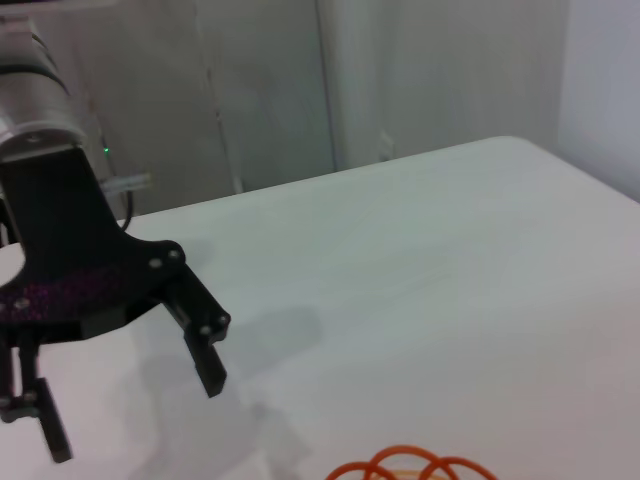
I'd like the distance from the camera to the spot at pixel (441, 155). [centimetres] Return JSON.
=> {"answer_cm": 71.0}
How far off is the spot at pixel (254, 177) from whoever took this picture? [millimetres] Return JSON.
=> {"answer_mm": 1978}
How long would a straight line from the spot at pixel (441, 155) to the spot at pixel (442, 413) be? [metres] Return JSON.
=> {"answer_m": 0.396}
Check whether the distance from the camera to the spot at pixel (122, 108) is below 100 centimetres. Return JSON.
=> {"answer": false}
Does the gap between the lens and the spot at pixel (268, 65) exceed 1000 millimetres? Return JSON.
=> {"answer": true}
